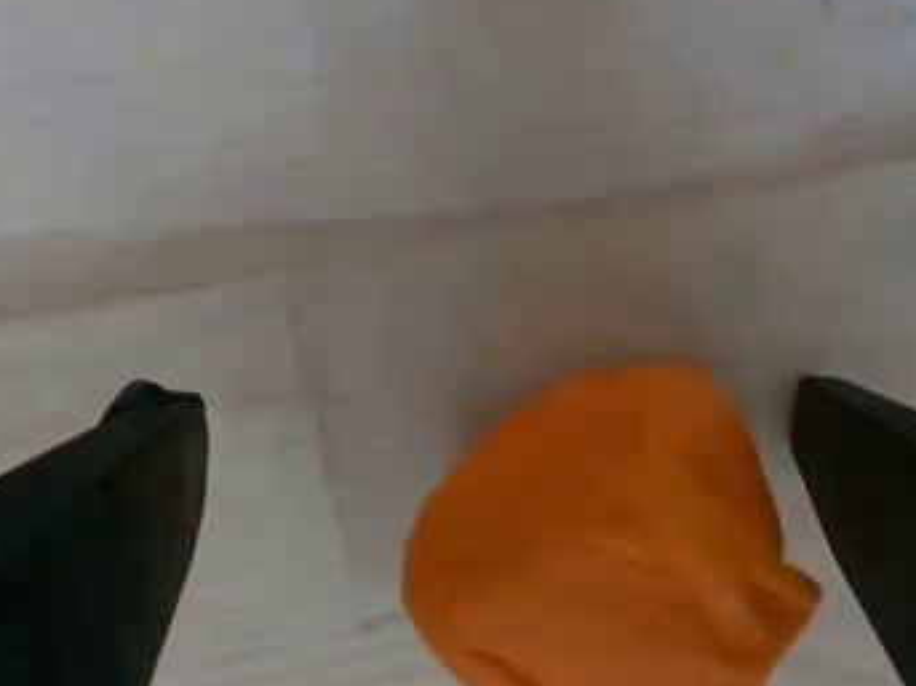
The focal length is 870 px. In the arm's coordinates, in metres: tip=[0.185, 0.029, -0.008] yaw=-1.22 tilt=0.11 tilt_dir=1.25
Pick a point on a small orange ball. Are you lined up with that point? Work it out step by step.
Small orange ball: pixel (610, 545)
Going straight down, the gripper lands at: (500, 410)
Gap right in the image ~ 0.011 m
Gap up in the image ~ -0.004 m
Image right, in the arm's axes = (cos(yaw), sin(yaw)) = (cos(-1.22), sin(-1.22)) = (0.344, -0.939)
Image up, in the arm's axes = (-sin(yaw), cos(yaw)) = (0.939, 0.344)
Move = gap right * image right + gap up * image up = 0.011 * (0.344, -0.939) + (-0.004) * (0.939, 0.344) = (0.000, -0.012) m
Goal = tip + move = (0.185, 0.029) + (0.000, -0.012) = (0.185, 0.017) m
Length of the move = sqrt(0.000**2 + (-0.012)**2) = 0.012 m
Lined up (within 0.02 m)? 0.012 < 0.02, so yes
